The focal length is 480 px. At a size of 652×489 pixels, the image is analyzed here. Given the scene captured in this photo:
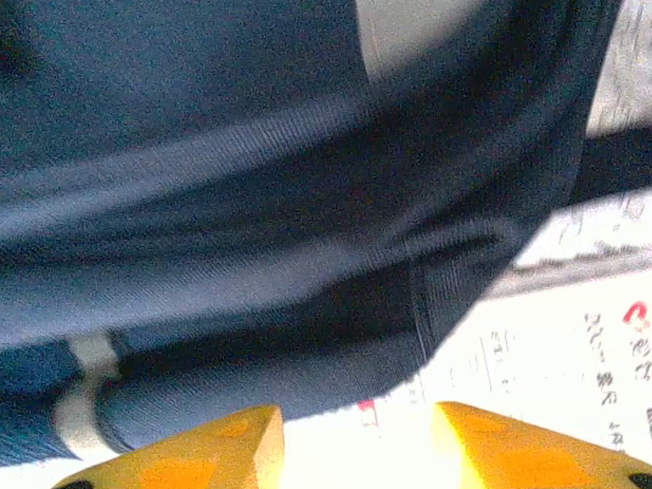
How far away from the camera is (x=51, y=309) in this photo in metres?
0.12

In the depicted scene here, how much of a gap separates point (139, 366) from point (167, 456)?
2.86 inches

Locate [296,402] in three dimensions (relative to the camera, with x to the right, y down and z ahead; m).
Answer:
(-0.008, 0.042, 0.126)

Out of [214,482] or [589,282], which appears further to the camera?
[589,282]

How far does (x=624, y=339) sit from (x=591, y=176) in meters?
0.06

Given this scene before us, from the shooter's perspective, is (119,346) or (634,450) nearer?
(119,346)

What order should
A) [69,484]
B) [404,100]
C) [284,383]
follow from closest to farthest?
1. [69,484]
2. [284,383]
3. [404,100]

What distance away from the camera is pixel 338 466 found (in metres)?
0.17

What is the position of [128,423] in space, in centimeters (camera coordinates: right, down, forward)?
(-5.2, 4.8, 12.8)

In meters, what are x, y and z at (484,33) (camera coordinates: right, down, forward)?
(0.051, -0.068, 0.150)

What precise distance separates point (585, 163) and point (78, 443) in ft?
0.59

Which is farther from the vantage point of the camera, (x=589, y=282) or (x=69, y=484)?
(x=589, y=282)

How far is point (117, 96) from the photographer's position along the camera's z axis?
0.15m

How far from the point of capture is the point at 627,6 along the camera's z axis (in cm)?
15.2

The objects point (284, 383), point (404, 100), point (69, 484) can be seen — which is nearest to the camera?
point (69, 484)

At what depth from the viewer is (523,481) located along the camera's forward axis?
2.70 inches

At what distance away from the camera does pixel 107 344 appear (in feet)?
0.46

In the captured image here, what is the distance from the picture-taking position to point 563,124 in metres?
0.15

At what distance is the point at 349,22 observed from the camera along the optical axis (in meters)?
0.15

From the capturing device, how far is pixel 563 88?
144 millimetres

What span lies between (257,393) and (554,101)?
4.87 inches

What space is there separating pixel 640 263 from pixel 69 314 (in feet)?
0.58

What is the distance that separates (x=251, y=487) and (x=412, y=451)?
0.12m
